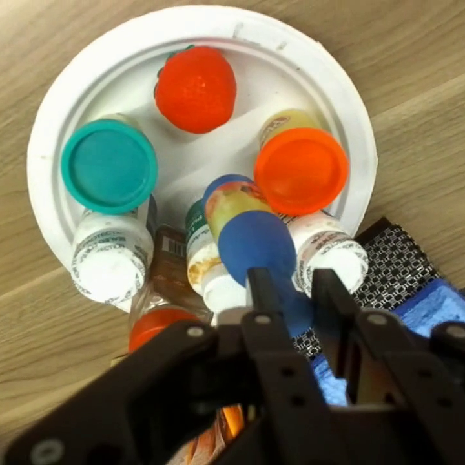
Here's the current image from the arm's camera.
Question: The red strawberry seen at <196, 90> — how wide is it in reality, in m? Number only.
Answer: 0.045

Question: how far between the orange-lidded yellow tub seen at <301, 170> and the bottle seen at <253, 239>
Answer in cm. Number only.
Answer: 8.5

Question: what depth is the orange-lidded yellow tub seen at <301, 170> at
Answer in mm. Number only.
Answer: 262

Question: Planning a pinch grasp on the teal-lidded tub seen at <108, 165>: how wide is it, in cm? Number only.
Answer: 5.0

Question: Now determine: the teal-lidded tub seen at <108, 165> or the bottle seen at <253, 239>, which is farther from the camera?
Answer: teal-lidded tub

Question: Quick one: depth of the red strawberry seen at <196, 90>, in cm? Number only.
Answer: 24.7

